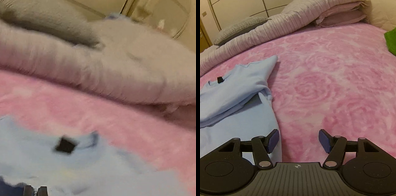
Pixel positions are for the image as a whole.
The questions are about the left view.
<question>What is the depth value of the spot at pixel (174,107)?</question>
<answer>Roughly 88.0 cm.</answer>
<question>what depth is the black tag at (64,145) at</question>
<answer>Roughly 36.9 cm.</answer>
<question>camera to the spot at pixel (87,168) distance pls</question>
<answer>Roughly 36.5 cm.</answer>
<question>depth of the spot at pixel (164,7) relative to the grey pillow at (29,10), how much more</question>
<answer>Roughly 131.1 cm.</answer>
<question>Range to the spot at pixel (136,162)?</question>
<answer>Roughly 46.1 cm.</answer>
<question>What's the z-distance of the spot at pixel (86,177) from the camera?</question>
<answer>Roughly 33.5 cm.</answer>
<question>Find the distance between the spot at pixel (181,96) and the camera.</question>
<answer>Roughly 84.2 cm.</answer>
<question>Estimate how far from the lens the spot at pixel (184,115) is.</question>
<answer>Roughly 95.3 cm.</answer>
